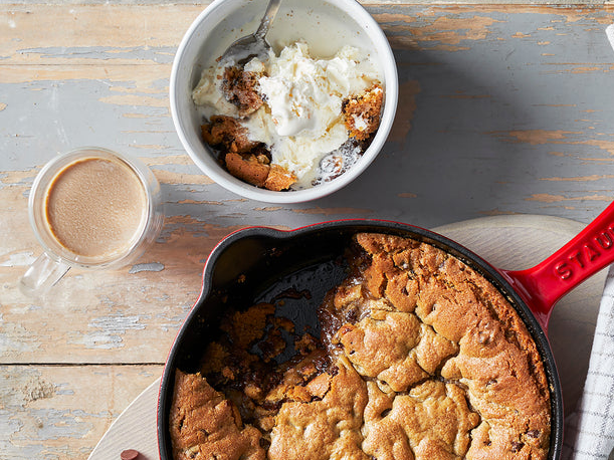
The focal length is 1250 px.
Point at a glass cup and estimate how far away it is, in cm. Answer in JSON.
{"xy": [89, 215], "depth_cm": 82.1}
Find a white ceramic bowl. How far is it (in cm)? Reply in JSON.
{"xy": [288, 25], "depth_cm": 81.5}
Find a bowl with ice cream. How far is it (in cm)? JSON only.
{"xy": [284, 93], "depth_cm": 78.4}
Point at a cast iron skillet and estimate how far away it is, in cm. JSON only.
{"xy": [322, 271], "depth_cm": 83.4}
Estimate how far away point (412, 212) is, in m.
0.85
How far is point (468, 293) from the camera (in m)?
0.80
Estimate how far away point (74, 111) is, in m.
0.85
